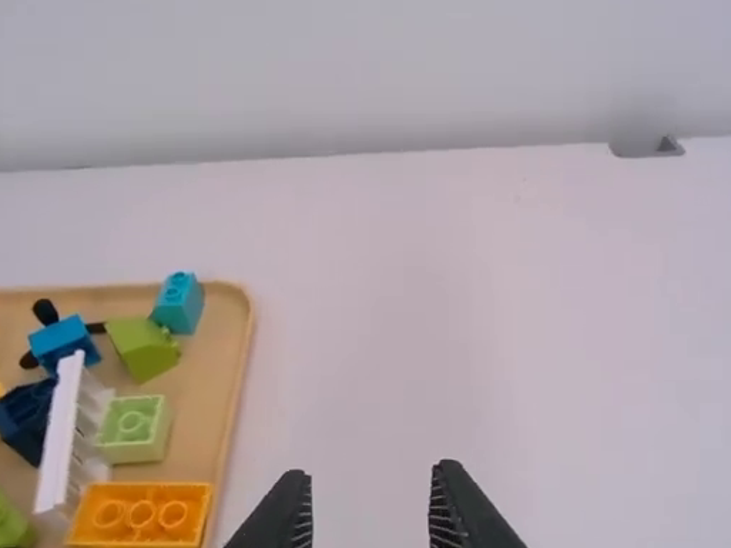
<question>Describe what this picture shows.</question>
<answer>A tan tray holding colorful toy building blocks sits at the left of a mostly empty white surface, with the two dark tips of a gripper at the bottom edge.</answer>
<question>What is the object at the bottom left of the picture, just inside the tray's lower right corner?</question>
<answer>It is an orange toy building block lying with its hollow underside showing.</answer>
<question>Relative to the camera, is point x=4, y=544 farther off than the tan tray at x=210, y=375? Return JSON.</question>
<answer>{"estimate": false}</answer>
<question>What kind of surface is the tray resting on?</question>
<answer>It is resting on a plain, smooth white surface.</answer>
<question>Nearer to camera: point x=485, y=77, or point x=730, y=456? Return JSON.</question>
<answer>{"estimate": "point x=730, y=456"}</answer>
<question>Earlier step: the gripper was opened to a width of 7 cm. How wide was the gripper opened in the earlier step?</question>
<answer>The gripper was opened to 7 cm.</answer>
